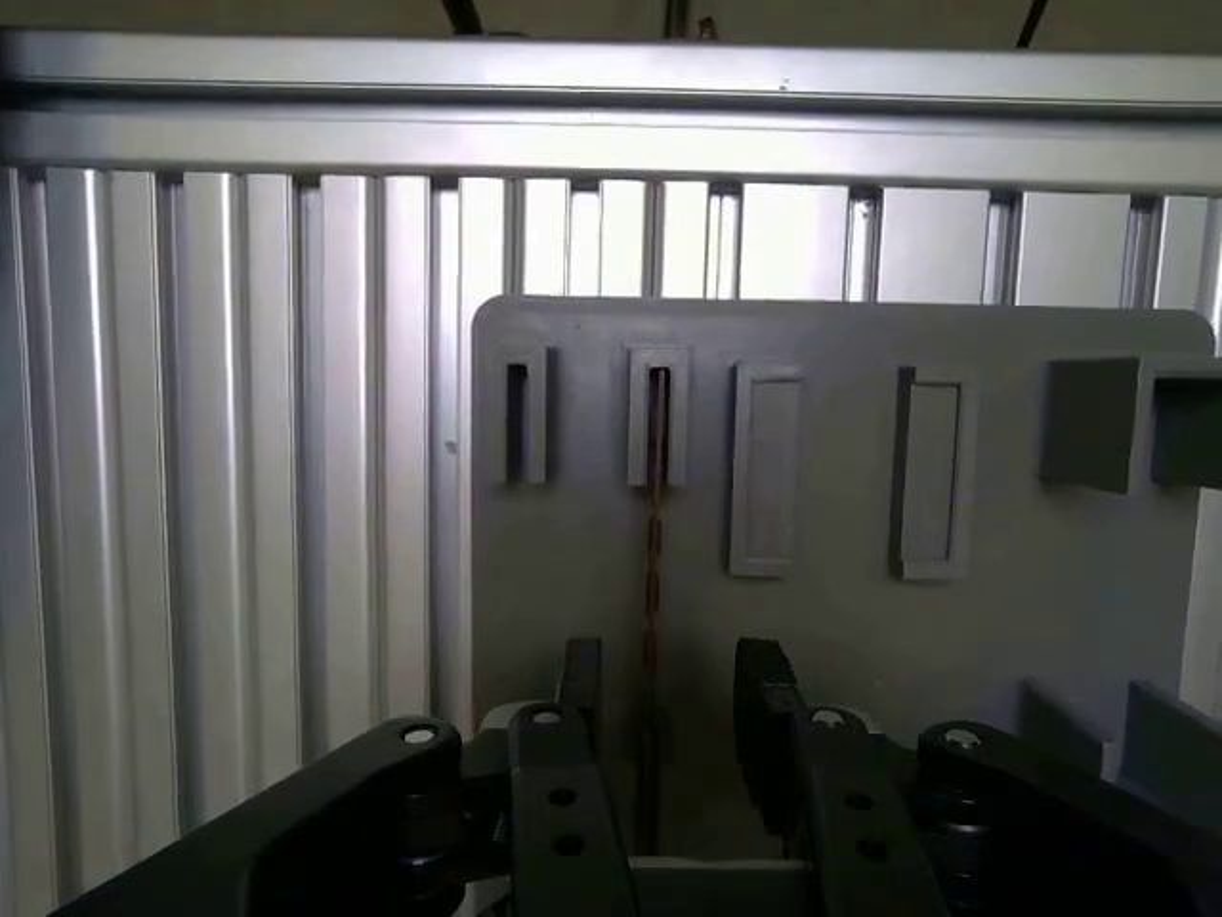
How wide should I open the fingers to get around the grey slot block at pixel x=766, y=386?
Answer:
1.7 cm
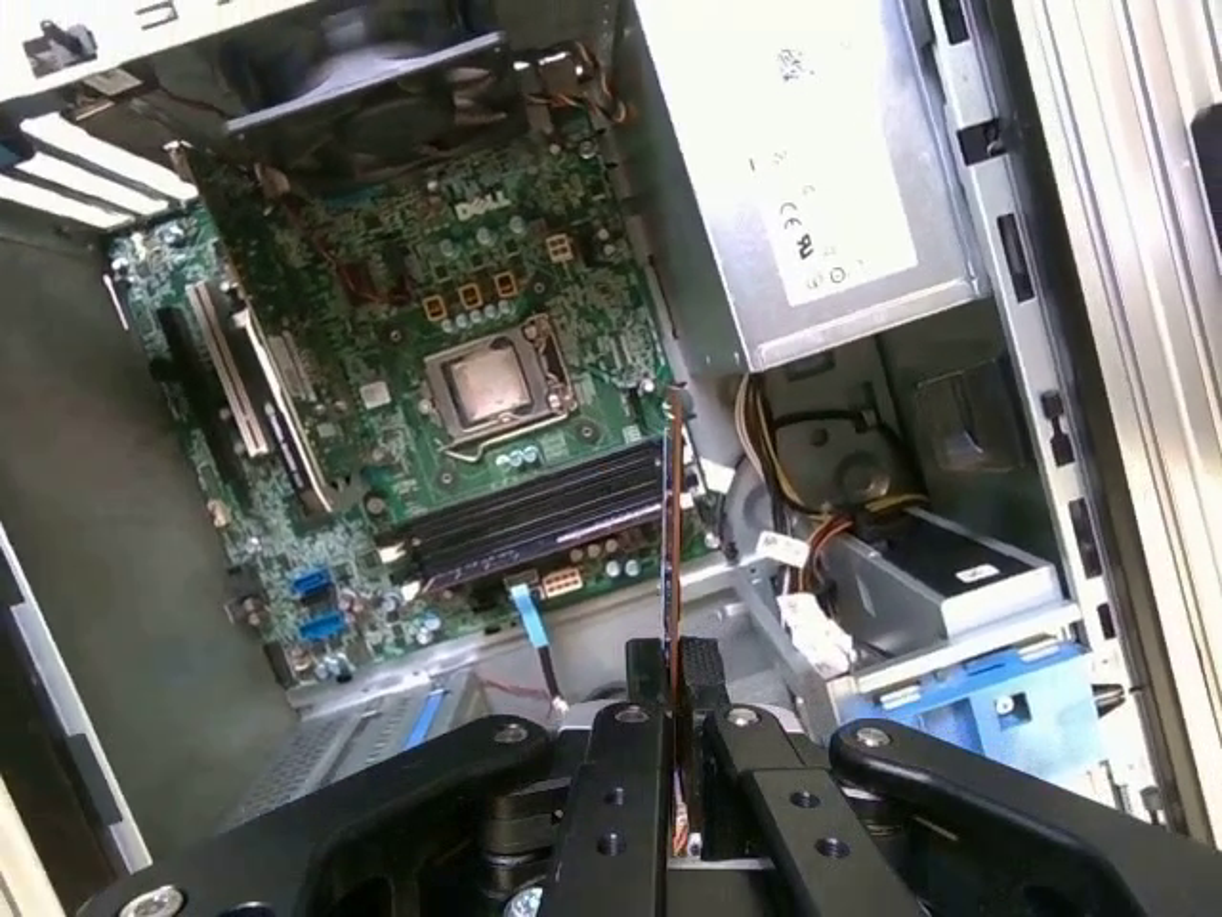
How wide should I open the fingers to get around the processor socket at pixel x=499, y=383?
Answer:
6.6 cm
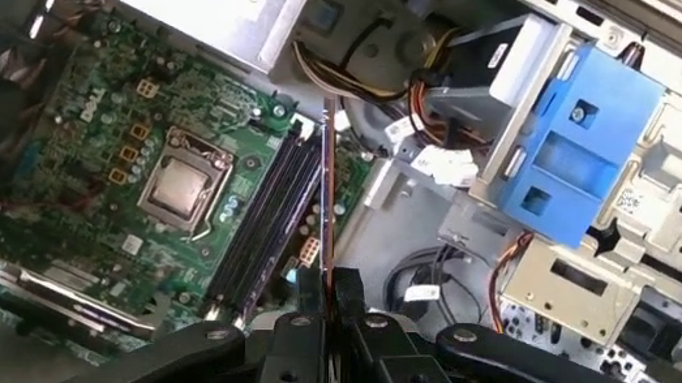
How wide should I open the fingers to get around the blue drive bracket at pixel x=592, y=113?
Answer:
4.3 cm
